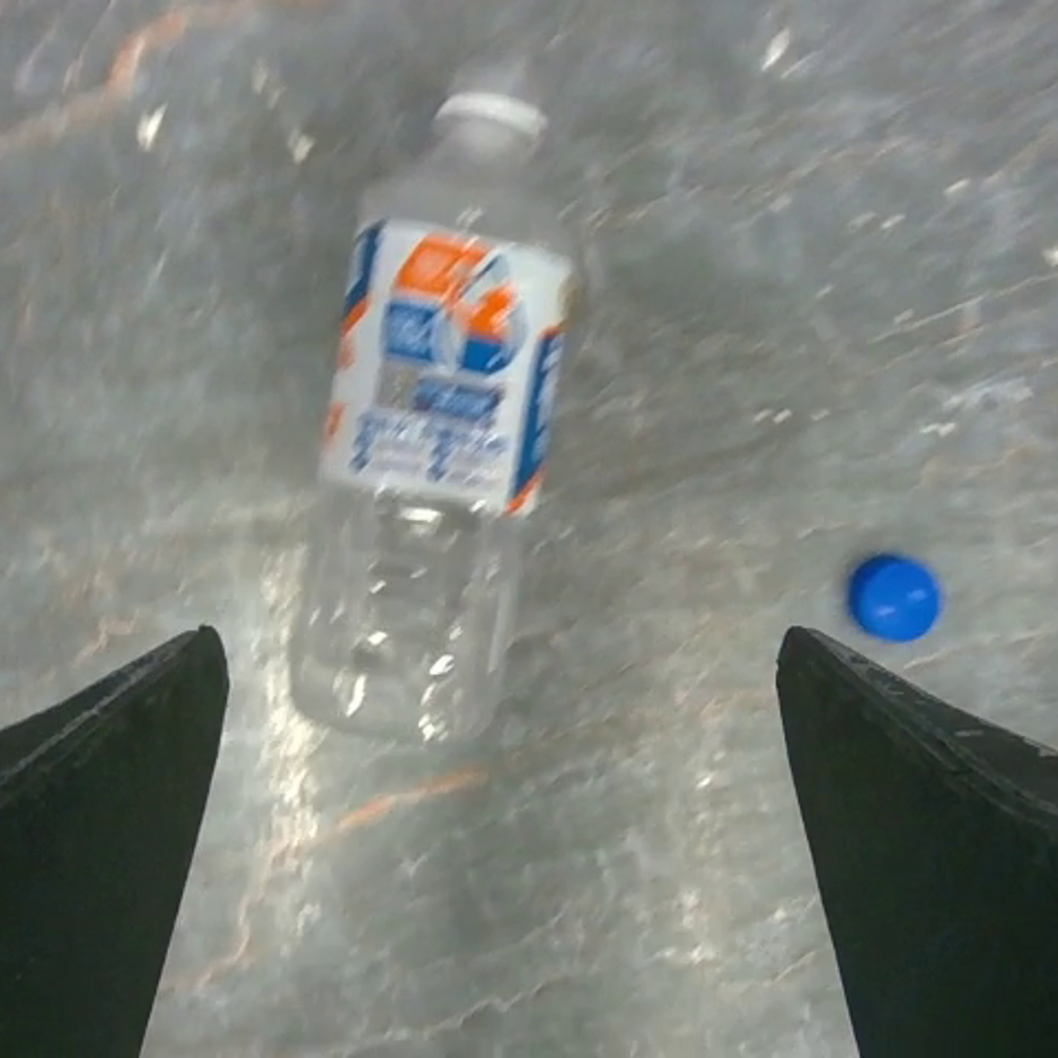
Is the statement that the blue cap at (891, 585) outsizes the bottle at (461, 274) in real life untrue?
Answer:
yes
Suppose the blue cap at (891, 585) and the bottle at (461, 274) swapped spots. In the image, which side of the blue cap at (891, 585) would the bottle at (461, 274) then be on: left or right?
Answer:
right
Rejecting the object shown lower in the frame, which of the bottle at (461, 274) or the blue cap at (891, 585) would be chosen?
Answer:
the bottle
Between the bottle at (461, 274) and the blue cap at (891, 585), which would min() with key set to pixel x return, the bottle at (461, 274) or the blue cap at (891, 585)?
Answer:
the bottle
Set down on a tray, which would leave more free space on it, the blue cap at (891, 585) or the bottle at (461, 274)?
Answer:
the blue cap
